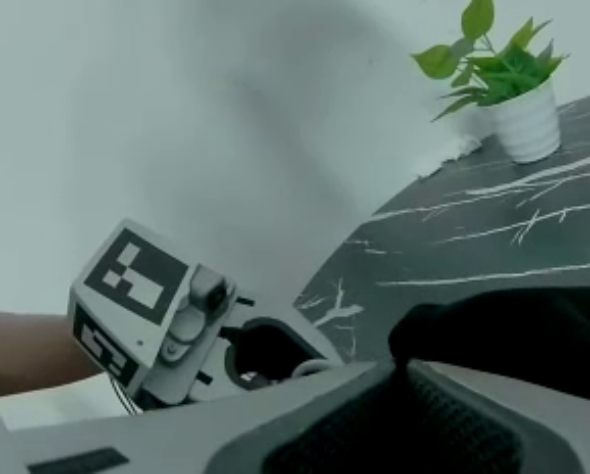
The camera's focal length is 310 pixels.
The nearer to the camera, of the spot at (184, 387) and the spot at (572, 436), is the spot at (572, 436).
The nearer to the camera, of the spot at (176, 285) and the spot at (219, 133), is the spot at (176, 285).
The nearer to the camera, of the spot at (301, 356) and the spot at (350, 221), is the spot at (301, 356).
